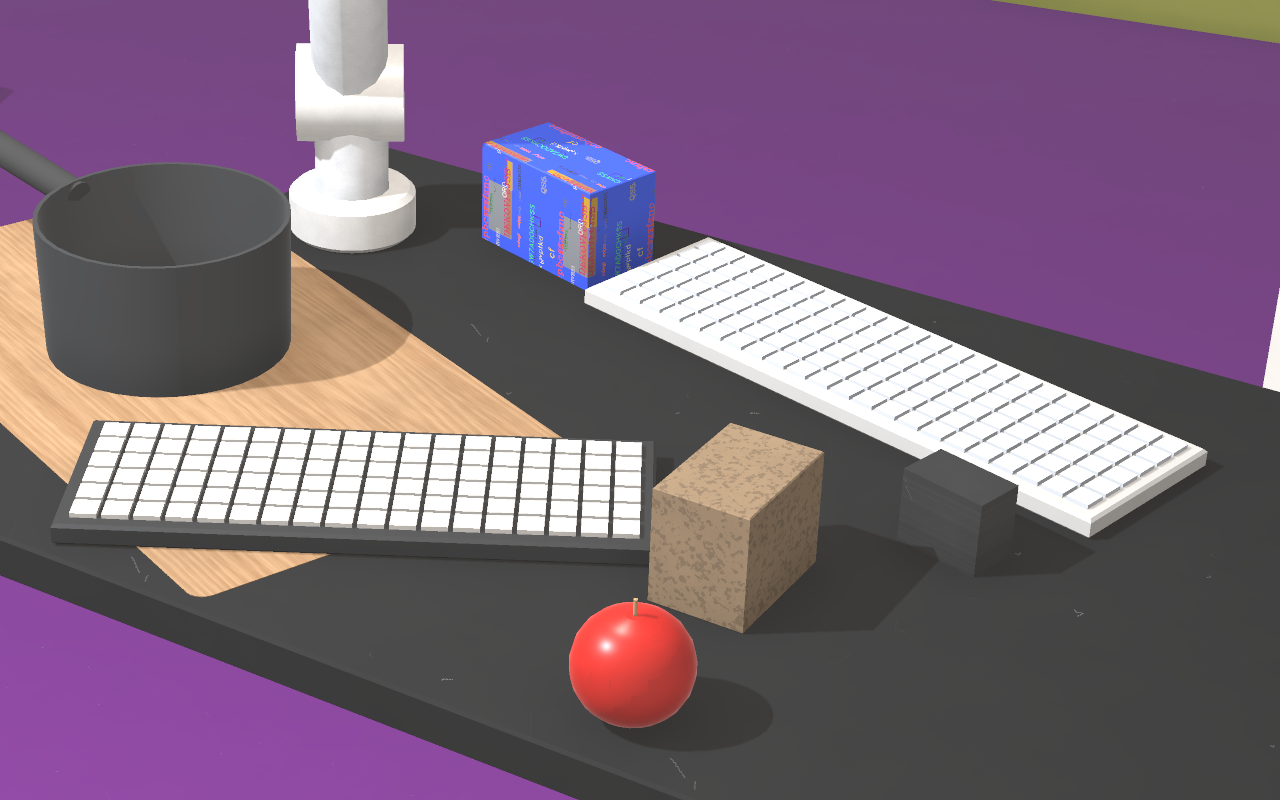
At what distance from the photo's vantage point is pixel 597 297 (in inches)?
72.39

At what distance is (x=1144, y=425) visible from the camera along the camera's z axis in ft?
5.566

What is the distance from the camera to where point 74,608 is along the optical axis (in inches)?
115.90

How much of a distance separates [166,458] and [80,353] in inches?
5.65

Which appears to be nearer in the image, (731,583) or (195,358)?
(731,583)

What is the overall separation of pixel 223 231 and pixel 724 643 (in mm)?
547

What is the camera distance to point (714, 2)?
4774 mm

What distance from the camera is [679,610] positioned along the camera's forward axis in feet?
4.942

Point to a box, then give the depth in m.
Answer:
(734, 526), 1.460 m

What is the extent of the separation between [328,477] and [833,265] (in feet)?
7.478

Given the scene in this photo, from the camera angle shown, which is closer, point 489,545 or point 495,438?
point 489,545

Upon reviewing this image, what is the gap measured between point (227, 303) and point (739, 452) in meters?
0.382

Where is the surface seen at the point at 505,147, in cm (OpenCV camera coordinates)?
(-9.8, -18.4, 189.9)

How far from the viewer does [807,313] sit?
71.45 inches

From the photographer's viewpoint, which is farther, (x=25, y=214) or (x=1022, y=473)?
(x=25, y=214)

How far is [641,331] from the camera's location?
1819mm

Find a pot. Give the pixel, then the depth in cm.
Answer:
(159, 306), 167.5 cm

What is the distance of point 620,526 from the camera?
1555mm

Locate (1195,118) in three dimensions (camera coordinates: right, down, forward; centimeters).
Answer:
(93.1, -47.2, 436.3)
